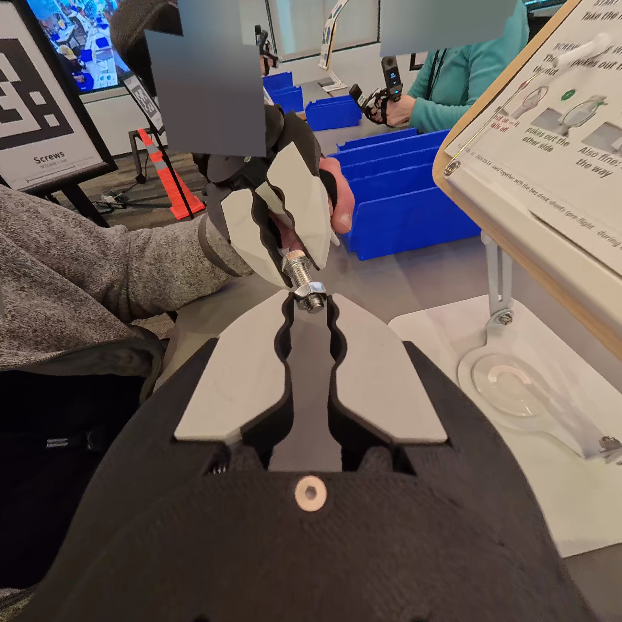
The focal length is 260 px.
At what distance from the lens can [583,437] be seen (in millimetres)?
211

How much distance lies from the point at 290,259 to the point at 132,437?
0.349ft

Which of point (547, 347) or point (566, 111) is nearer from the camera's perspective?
point (566, 111)

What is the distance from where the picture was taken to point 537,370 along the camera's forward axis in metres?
0.254

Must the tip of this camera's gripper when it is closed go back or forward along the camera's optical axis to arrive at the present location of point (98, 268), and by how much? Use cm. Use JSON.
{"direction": "forward", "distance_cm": 19.2}

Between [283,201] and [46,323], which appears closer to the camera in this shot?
[283,201]

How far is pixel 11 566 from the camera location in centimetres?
19.5

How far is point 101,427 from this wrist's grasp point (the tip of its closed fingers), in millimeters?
288

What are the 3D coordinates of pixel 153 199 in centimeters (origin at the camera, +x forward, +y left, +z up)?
(281.3, 169.5, 120.3)

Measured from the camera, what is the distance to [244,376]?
80 millimetres

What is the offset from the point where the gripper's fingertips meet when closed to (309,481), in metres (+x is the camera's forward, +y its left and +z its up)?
(-0.092, 0.001, -0.042)

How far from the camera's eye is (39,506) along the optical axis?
8.52 inches

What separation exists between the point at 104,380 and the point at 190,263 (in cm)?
16.9

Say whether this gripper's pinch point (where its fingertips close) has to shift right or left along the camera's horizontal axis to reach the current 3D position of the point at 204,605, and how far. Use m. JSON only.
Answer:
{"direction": "left", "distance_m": 0.016}

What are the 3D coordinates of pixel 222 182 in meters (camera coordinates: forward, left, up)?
(0.197, 0.067, 0.097)

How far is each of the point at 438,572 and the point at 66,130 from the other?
0.905m

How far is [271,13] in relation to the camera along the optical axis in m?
3.504

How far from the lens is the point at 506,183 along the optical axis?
170 millimetres

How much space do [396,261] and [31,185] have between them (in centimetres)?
78.4

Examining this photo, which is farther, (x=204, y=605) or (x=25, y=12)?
(x=25, y=12)

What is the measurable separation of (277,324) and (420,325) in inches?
10.08

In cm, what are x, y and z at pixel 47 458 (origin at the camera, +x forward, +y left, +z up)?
(23.0, 23.3, -13.1)

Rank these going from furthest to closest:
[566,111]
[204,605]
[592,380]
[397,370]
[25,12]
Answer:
1. [25,12]
2. [592,380]
3. [566,111]
4. [397,370]
5. [204,605]

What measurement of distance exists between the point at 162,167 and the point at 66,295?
8.300 ft

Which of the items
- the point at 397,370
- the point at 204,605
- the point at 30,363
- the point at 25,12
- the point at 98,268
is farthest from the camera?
the point at 25,12

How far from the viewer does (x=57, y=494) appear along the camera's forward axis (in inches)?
9.01

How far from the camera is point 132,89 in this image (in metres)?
1.497
